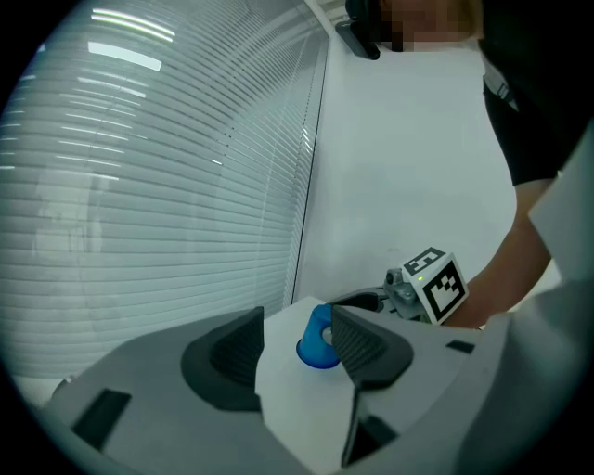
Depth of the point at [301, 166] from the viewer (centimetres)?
Around 45.8 centimetres.
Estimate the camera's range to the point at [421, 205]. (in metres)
Around 0.337 metres.
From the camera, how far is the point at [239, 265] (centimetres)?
Around 33.1 centimetres.
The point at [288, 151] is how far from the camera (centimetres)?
Around 39.4 centimetres.
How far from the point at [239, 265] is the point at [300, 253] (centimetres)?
Around 24.5 centimetres.
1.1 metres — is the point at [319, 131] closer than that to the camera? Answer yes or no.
Yes.
